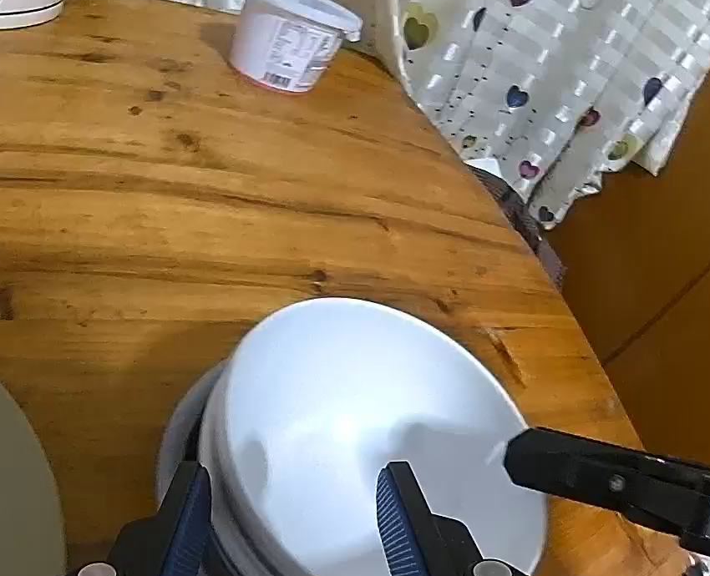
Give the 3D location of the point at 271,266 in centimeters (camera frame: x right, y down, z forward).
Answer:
(-4.7, -1.2, 28.7)

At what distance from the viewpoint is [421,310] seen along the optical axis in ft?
1.069

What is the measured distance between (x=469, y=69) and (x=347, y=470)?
0.873m

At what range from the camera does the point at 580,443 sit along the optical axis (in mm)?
146

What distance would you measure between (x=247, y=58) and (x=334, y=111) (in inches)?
3.92

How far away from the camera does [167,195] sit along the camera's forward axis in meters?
0.285

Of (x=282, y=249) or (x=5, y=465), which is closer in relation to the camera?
(x=5, y=465)

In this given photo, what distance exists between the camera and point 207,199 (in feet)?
0.983

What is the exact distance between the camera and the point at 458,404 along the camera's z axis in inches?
7.22

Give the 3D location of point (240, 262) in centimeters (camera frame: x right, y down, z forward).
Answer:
(-6.2, -1.4, 27.7)

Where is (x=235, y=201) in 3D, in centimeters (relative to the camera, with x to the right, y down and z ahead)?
(-7.3, -5.5, 31.1)

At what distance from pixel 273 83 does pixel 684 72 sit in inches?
32.93

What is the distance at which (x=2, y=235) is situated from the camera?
21.0 cm

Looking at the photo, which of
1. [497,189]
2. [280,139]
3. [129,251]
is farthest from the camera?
[497,189]

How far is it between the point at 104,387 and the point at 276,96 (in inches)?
13.59

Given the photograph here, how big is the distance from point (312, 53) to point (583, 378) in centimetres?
36.2

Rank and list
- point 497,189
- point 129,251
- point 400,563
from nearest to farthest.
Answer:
point 400,563
point 129,251
point 497,189

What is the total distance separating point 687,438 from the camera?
0.846 m

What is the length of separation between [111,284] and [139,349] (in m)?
0.040

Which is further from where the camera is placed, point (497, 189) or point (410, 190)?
point (497, 189)

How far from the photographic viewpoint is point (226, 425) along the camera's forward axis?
12.0 cm

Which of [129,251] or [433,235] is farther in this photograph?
[433,235]

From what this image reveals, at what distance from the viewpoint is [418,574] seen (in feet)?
0.263
